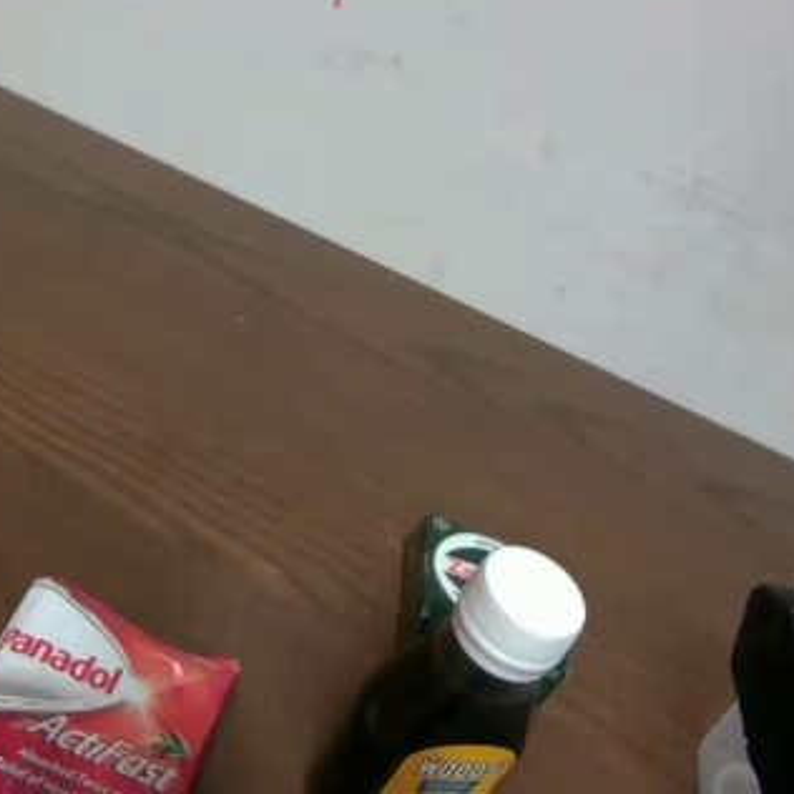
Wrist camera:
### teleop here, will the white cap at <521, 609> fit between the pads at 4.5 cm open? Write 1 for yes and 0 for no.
1

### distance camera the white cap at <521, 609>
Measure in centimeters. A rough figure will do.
About 20 cm

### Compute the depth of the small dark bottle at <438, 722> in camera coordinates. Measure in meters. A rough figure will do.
About 0.22 m

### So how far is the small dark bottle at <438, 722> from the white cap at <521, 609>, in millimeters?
About 41 mm

